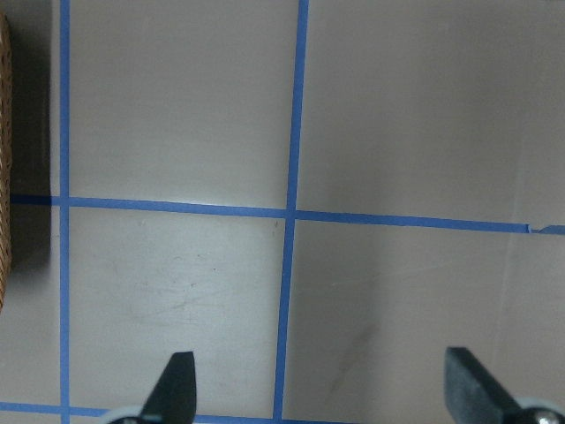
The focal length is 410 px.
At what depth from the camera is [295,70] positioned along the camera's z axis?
41.4cm

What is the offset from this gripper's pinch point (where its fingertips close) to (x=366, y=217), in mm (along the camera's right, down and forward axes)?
(74, -52, 273)

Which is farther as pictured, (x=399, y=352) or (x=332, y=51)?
(x=399, y=352)

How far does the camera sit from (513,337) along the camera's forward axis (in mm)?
451

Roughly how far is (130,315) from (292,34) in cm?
34.3

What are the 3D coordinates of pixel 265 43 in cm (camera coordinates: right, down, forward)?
(-2.1, -16.9, 41.1)

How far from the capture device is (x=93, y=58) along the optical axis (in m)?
0.41

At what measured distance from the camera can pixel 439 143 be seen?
1.391ft

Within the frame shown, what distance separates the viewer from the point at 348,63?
41.3 cm

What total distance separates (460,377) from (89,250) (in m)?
0.41

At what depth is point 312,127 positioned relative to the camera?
1.383 ft

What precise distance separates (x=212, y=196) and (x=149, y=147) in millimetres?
82

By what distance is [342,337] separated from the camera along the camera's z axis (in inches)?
17.74

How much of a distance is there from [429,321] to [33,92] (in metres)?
0.48

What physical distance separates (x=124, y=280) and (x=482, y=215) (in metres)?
0.39

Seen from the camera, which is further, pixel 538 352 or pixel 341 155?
pixel 538 352

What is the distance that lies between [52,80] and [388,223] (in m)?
0.38

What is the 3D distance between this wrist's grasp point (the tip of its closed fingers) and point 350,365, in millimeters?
321

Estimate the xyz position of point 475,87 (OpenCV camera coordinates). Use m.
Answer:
(0.193, -0.126, 0.417)

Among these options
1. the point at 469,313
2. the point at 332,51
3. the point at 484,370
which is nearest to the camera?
the point at 484,370

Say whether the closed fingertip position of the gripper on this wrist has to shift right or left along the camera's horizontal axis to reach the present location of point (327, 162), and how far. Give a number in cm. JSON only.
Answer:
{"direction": "right", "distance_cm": 3.1}

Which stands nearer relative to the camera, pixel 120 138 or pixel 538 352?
pixel 120 138

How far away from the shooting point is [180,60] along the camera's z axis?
0.41 metres

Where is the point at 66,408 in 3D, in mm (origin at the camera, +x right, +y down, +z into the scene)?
(-248, 223, 459)

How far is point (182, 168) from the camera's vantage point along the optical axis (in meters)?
0.43

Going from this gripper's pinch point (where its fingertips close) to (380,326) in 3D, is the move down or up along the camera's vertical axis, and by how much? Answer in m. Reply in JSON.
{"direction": "down", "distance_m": 0.068}

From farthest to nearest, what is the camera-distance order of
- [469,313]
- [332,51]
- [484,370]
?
[469,313], [332,51], [484,370]
